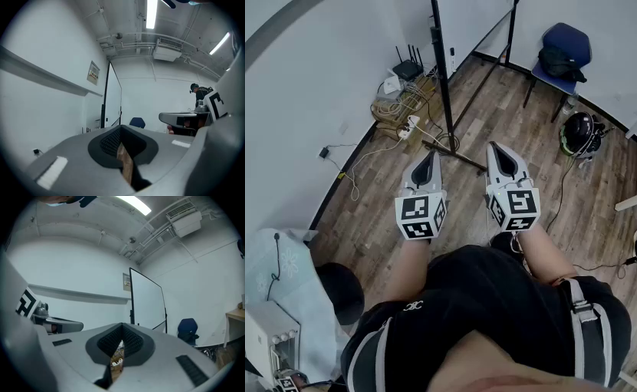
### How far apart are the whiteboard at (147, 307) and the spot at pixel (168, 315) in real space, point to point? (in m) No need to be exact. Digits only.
1.0

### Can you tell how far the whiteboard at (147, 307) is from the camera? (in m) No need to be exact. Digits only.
0.8

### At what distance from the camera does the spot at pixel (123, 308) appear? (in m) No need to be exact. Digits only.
1.5

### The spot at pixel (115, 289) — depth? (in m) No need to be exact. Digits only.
1.3

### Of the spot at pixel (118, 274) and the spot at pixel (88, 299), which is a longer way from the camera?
spot at pixel (118, 274)

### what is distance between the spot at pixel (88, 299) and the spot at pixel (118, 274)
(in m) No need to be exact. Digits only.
1.0

